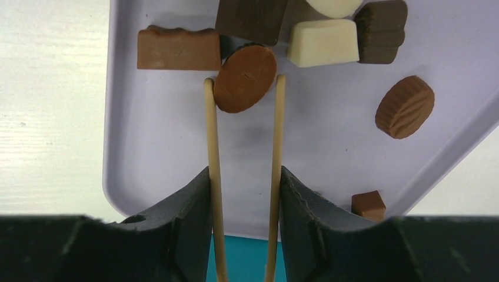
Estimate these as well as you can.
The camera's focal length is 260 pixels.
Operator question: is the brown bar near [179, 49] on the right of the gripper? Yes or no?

no

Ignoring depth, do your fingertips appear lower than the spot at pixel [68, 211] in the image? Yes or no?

no

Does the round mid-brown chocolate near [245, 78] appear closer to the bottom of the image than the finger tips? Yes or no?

no

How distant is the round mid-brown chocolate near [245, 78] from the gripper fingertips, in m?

0.06 m

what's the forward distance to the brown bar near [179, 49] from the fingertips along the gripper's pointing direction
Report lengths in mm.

15 mm

